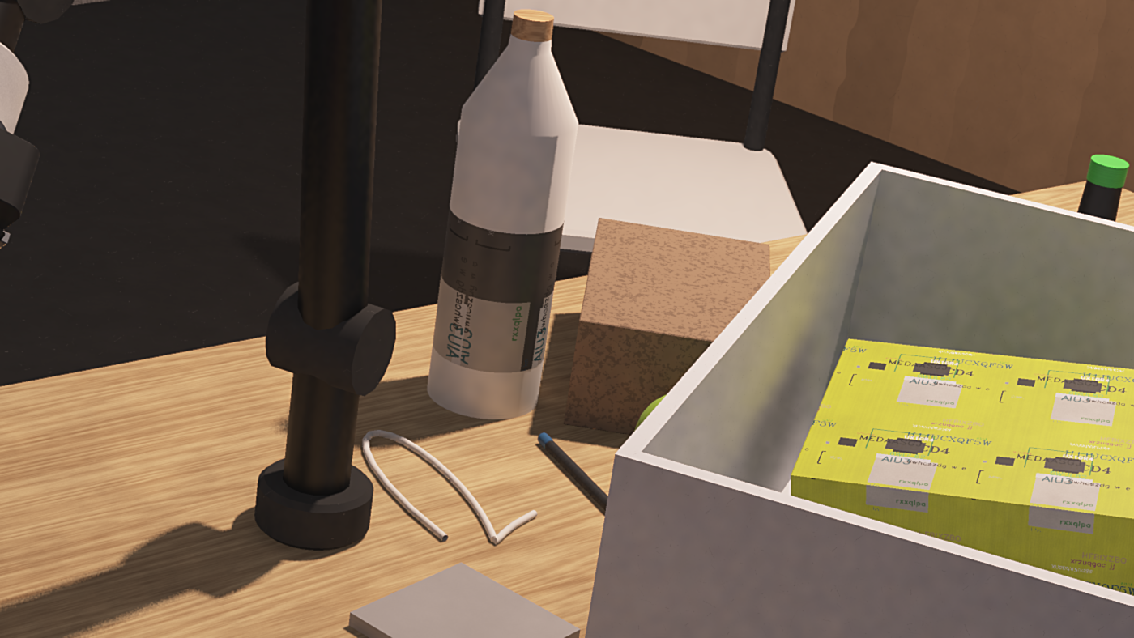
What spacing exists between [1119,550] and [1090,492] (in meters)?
0.040

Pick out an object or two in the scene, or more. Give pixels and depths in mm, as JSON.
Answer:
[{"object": "pen", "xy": [573, 469], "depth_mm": 1603}, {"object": "box", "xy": [653, 315], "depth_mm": 1681}]

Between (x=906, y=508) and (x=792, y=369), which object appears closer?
(x=906, y=508)

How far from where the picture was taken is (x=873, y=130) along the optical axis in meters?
4.690

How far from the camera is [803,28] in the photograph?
15.608 ft

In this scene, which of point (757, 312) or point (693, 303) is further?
point (693, 303)

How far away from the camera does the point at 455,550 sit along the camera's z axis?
1.484 metres

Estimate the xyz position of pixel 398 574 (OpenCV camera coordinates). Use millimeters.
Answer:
(-112, 170, 1444)

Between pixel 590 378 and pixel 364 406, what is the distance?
17.4 centimetres

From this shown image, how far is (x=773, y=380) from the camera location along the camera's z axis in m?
1.476

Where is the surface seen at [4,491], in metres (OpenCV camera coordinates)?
(-0.382, 0.117, 1.474)

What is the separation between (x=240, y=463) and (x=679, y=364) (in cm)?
34.3

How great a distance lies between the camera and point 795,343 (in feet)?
4.982

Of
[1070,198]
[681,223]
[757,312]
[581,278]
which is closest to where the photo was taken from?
[757,312]

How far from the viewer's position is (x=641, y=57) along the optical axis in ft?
16.424

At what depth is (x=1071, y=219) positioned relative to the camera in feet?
5.355

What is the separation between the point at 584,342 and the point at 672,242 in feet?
0.679

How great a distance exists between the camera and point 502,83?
1.594 metres
